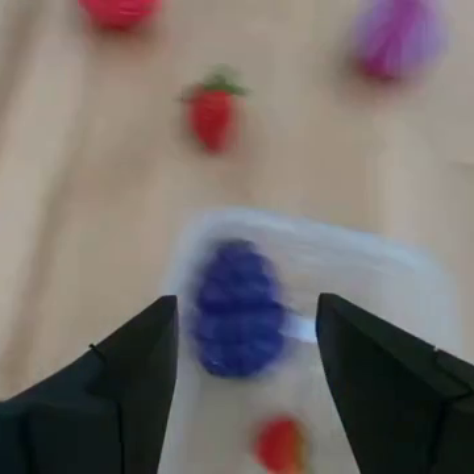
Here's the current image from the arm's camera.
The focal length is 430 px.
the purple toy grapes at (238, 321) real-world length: 6 centimetres
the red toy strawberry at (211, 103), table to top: 3 centimetres
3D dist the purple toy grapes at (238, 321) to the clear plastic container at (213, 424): 6 centimetres
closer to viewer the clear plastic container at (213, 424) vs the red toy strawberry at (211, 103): the clear plastic container
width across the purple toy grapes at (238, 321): 4 centimetres
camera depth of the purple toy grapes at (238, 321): 18 centimetres
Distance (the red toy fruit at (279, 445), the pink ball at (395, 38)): 24 centimetres
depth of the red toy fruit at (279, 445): 19 centimetres
